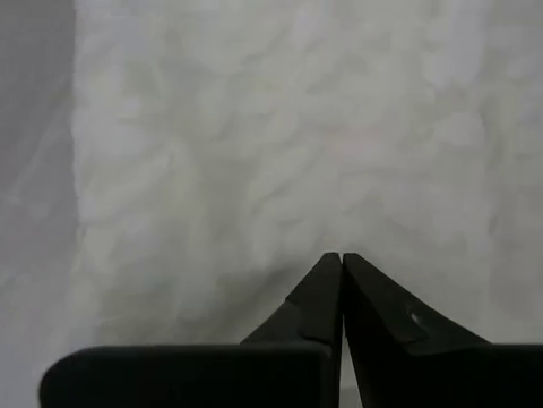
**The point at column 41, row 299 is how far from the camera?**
Depth: 15.6 centimeters.

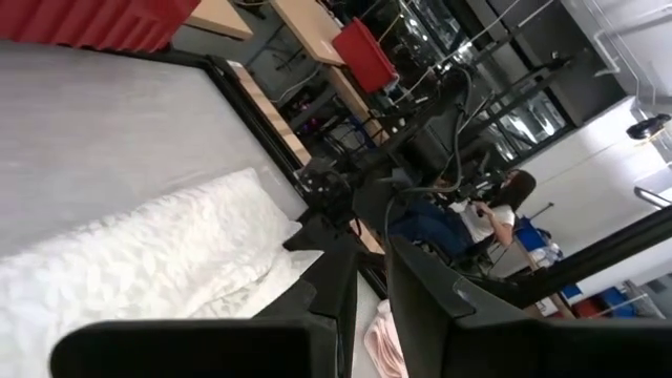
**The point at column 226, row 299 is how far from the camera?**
Depth: 39.1 centimeters.

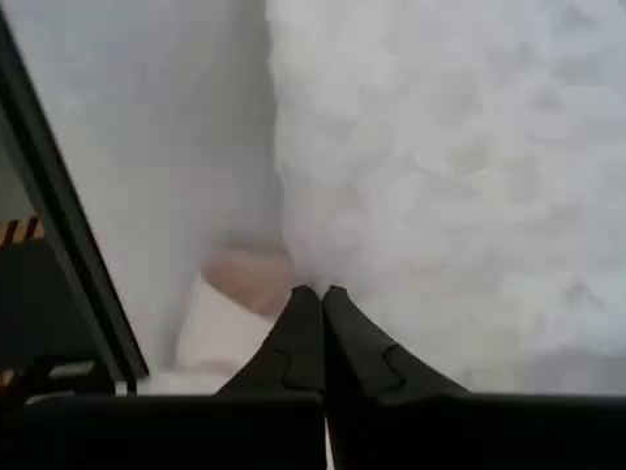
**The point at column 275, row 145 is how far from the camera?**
Depth: 15.5 centimeters.

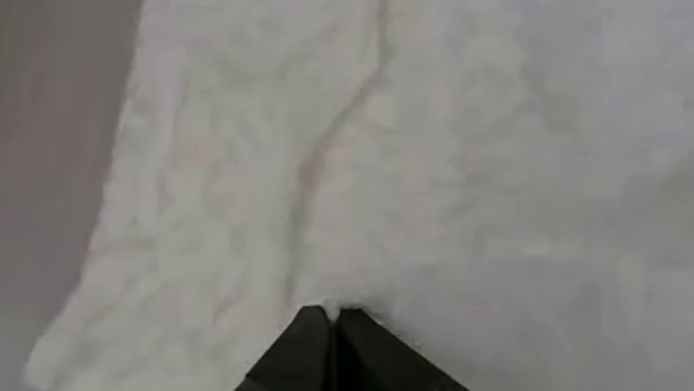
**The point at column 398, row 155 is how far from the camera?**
Depth: 25.4 centimeters.

